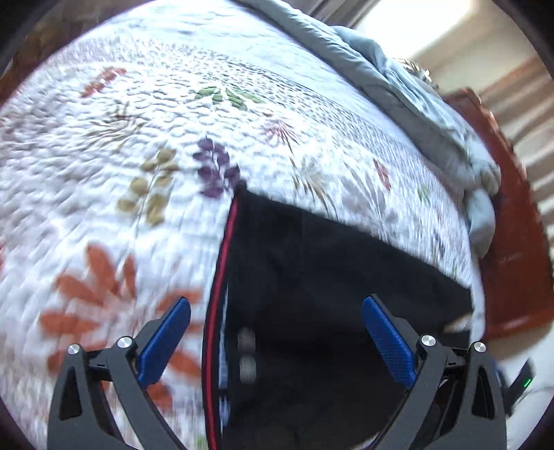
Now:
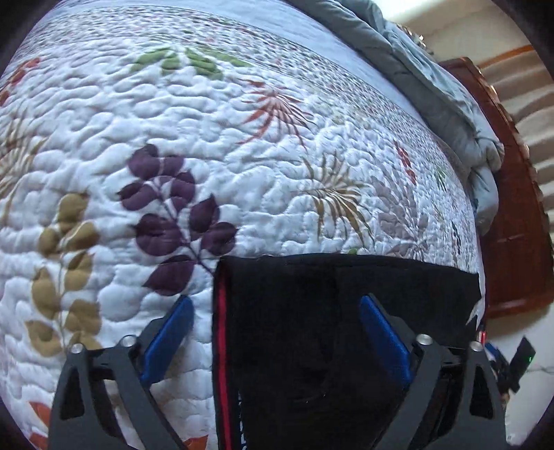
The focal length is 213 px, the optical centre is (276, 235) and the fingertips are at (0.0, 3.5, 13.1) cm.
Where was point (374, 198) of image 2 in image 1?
[340, 189]
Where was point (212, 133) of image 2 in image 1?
[239, 138]
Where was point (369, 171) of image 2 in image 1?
[340, 172]
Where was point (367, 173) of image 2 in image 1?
[337, 173]
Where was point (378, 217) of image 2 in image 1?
[343, 200]
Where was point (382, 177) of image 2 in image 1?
[351, 177]
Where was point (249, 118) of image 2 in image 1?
[260, 133]
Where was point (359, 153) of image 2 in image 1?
[333, 160]
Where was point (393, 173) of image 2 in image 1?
[364, 178]
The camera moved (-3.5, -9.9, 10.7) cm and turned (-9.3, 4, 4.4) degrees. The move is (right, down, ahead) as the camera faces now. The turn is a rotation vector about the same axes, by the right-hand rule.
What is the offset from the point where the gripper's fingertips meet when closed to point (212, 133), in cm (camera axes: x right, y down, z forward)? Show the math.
In image 1: (239, 138)
Lens distortion: too large to triangulate
Estimated depth ~ 13.8 cm
Right of the camera ~ -4.7 cm
Down from the camera ~ -7.5 cm
From the fingertips = (right, down, depth) - fingertips = (-4.7, -7.5, 13.8) - (0.0, 3.5, 13.1) = (-4.7, -11.0, 0.7) cm
Would closing now pinch that exact spot? no
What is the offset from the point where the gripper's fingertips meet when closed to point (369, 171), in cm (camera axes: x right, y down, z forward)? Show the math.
In image 1: (340, 172)
Lens distortion: too large to triangulate
Estimated depth ~ 23.3 cm
Right of the camera ~ 11.3 cm
Down from the camera ~ -7.8 cm
From the fingertips = (right, down, depth) - fingertips = (11.3, -7.8, 23.3) - (0.0, 3.5, 13.1) = (11.3, -11.3, 10.2) cm
Would closing now pinch that exact spot? no
